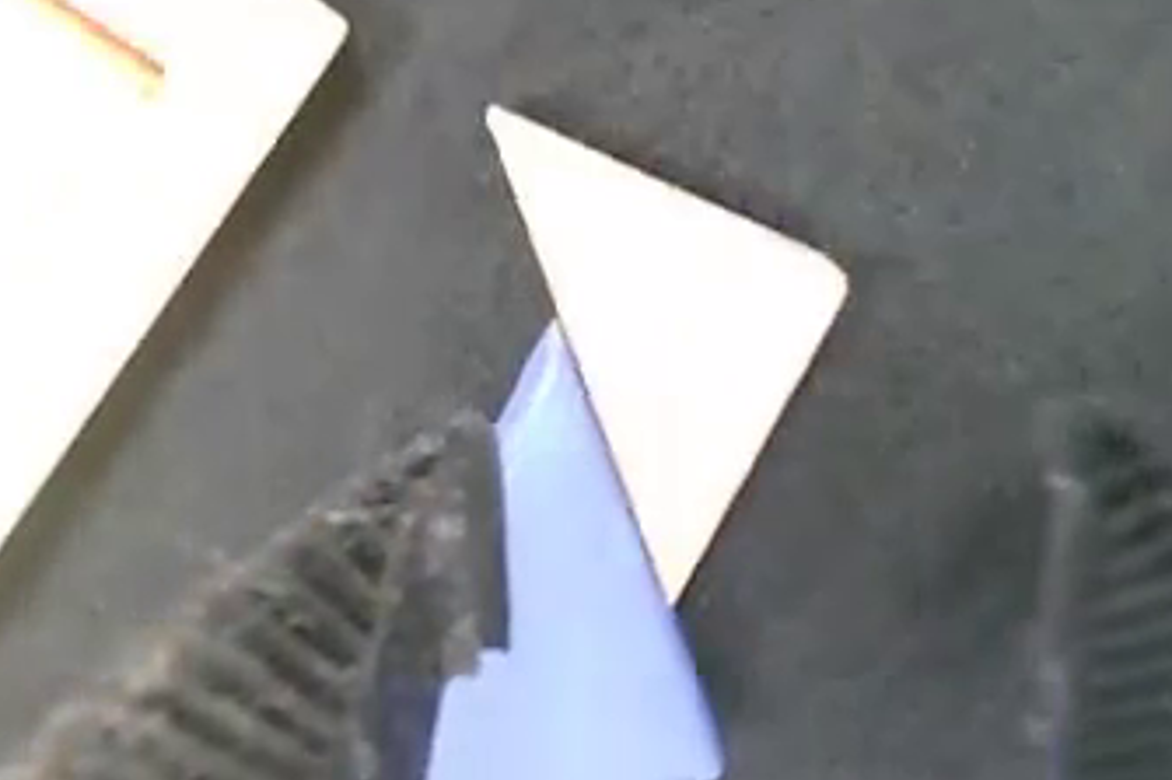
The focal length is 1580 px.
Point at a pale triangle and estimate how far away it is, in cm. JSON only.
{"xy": [673, 337], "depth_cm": 14.5}
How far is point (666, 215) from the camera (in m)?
0.14
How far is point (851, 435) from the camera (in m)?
0.15
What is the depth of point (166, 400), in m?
0.15
